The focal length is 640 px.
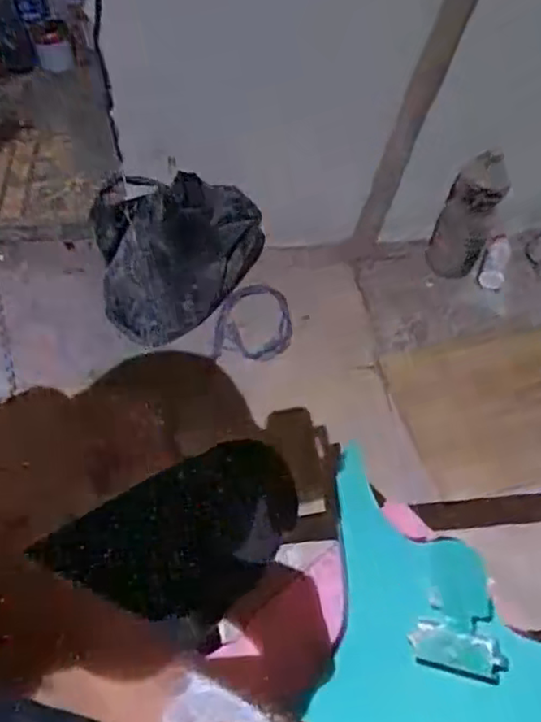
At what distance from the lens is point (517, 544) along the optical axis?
2.259 ft

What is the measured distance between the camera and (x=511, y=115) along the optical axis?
1218mm

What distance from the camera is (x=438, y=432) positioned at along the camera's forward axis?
4.083 ft

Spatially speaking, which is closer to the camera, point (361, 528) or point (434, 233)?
point (361, 528)

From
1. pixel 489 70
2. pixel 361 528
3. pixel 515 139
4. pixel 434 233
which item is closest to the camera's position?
pixel 361 528

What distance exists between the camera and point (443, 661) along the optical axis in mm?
592

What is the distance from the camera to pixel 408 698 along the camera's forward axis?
57.5cm

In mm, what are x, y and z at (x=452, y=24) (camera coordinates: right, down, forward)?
(284, -526, 985)

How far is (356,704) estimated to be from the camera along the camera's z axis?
1.856 feet

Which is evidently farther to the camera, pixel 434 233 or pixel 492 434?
pixel 434 233

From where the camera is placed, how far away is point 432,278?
138.5cm

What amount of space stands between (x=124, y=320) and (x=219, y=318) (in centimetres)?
18.8

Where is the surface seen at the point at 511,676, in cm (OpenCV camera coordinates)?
(20.8, 27.3, 58.0)

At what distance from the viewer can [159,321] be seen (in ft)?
4.09

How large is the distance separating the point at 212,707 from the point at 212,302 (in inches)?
40.37

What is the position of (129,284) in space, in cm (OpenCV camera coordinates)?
(-27.1, -14.8, 121.8)

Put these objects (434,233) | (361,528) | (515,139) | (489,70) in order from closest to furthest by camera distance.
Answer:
(361,528) → (489,70) → (515,139) → (434,233)

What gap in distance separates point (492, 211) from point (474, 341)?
0.878ft

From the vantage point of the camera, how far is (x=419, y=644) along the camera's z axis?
596 mm

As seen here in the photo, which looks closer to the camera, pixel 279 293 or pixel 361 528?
pixel 361 528

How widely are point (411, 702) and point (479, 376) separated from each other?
31.96 inches

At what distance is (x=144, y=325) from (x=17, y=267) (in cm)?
31.6

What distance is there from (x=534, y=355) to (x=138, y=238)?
807 millimetres
